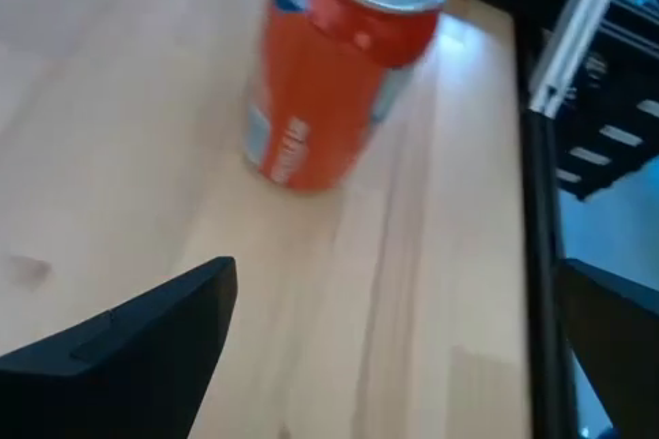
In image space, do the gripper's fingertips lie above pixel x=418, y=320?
yes

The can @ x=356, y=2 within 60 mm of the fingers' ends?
no

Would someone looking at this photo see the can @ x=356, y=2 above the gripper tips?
yes

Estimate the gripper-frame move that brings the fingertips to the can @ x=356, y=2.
left 9 mm / up 67 mm / forward 63 mm

